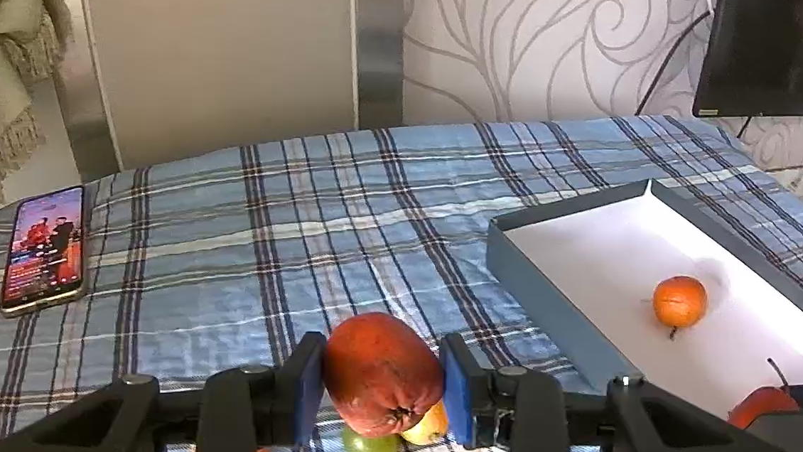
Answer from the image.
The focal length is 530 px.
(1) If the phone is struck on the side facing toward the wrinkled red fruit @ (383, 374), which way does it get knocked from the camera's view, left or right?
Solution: left
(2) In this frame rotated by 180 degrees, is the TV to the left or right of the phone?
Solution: left
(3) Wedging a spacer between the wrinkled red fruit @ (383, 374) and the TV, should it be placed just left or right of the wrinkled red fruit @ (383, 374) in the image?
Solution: right
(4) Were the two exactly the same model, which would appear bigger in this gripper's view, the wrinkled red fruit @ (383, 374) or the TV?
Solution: the wrinkled red fruit
